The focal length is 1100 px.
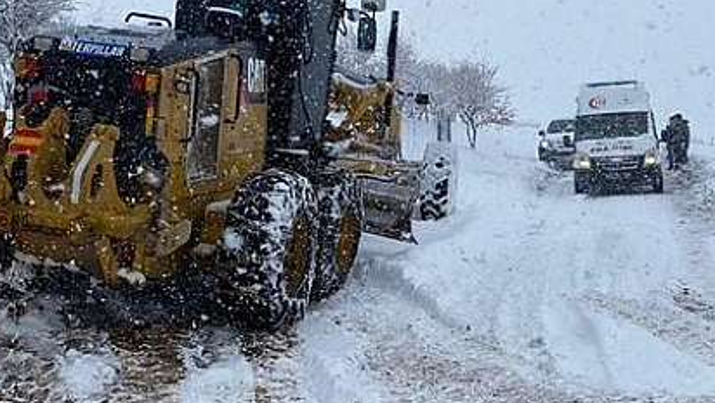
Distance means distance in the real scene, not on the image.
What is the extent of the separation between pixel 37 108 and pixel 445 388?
140 inches

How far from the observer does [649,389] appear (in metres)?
6.53

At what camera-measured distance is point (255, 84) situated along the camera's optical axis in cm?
913

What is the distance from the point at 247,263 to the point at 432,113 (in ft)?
146

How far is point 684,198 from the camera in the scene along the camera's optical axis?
69.6ft

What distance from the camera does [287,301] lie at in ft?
26.3

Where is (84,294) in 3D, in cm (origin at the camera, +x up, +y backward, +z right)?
(-71, -865, -208)

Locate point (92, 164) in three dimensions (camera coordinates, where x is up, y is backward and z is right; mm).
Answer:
(242, -7256, -1696)

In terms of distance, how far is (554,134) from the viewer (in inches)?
1424

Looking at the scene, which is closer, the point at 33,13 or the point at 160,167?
the point at 160,167

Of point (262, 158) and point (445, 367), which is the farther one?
point (262, 158)

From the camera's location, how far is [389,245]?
1185 centimetres

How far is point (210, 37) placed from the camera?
8.95 metres

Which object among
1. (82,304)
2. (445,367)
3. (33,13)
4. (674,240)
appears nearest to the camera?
(445,367)

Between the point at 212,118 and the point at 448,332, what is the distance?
2372mm

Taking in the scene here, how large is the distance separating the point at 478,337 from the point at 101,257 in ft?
8.88

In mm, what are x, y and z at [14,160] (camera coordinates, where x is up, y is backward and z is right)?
(272, -7497, -2256)

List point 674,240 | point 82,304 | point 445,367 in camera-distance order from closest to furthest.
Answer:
1. point 445,367
2. point 82,304
3. point 674,240

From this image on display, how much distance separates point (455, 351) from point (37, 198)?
9.69 feet

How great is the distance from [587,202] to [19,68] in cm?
1448

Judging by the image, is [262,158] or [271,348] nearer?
[271,348]

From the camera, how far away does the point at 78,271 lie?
785 centimetres

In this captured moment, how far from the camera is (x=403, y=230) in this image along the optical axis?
11701 mm
